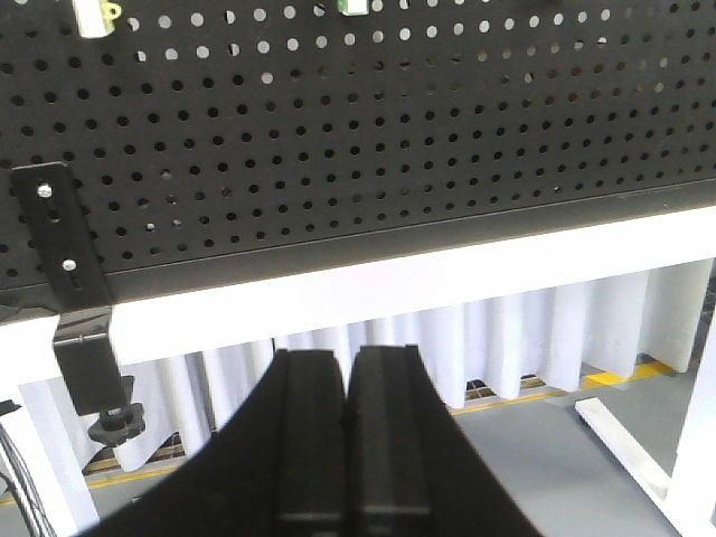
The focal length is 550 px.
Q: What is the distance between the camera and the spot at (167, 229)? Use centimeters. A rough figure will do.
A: approx. 32 cm
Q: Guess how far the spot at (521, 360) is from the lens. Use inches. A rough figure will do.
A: approx. 55 in
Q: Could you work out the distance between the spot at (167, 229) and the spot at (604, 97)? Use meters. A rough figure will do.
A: approx. 0.28 m
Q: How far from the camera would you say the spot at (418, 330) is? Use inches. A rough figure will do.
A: approx. 52 in
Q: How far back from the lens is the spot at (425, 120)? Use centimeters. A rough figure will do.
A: approx. 33 cm
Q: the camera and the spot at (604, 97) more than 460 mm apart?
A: nope
